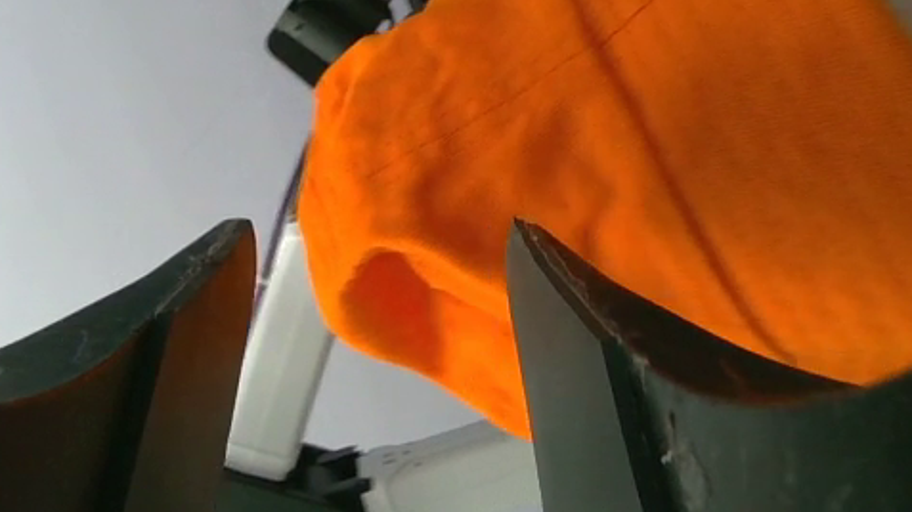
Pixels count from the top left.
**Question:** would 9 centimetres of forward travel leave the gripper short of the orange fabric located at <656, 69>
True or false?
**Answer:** false

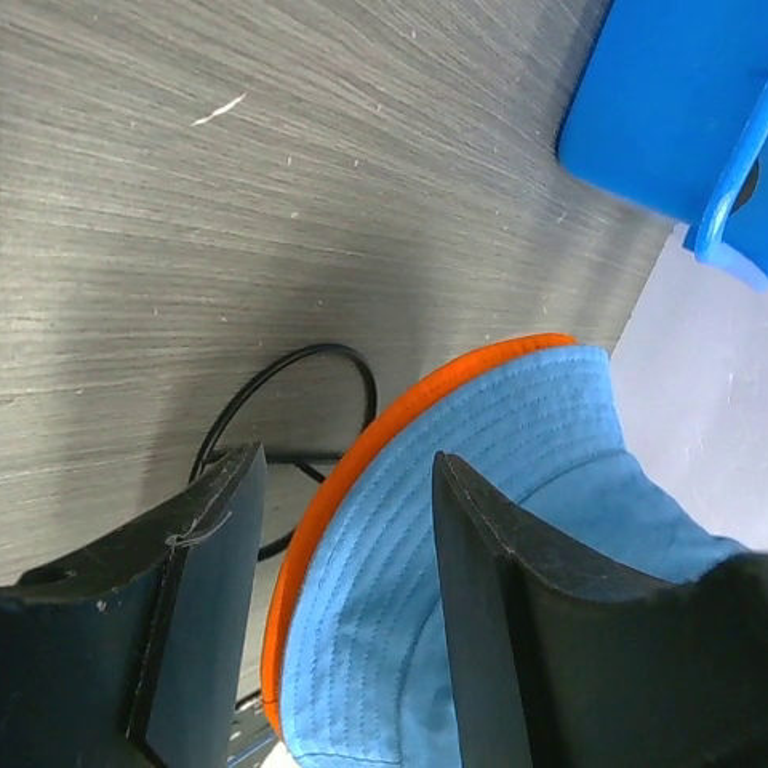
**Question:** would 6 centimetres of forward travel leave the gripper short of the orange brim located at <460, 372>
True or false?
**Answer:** true

